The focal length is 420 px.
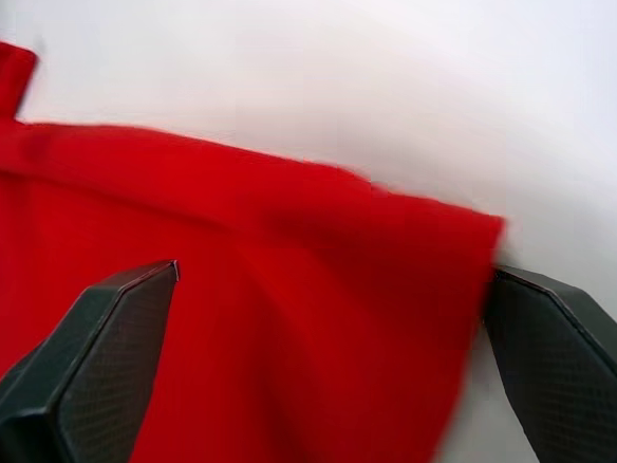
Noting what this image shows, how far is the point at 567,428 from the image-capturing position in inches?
2.63

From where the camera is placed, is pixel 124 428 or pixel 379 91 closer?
pixel 124 428

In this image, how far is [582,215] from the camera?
0.295 feet

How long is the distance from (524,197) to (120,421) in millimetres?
94

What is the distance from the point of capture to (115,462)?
6.7 cm

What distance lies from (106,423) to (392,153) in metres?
0.088

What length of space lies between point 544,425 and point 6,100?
0.300m

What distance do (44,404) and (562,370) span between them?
0.078 meters

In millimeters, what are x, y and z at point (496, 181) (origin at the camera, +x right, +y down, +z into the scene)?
(44, -12, 97)

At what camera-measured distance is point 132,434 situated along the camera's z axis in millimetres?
73

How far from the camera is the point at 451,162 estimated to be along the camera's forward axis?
10.3 centimetres

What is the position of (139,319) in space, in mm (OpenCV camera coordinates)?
(-32, 17, 78)

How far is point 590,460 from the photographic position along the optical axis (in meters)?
0.062

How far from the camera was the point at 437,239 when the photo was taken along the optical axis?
0.086 meters

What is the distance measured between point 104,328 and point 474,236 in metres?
0.072

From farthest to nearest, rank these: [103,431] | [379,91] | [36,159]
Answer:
1. [36,159]
2. [379,91]
3. [103,431]

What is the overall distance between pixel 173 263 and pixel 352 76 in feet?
0.248

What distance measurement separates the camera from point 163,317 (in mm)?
93

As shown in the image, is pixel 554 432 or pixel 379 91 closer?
pixel 554 432

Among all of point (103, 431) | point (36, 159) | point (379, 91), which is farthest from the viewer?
point (36, 159)

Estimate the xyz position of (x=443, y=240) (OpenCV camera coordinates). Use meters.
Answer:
(0.028, 0.002, 0.086)

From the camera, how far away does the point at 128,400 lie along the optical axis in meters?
0.071

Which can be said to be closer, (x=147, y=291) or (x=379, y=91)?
(x=147, y=291)
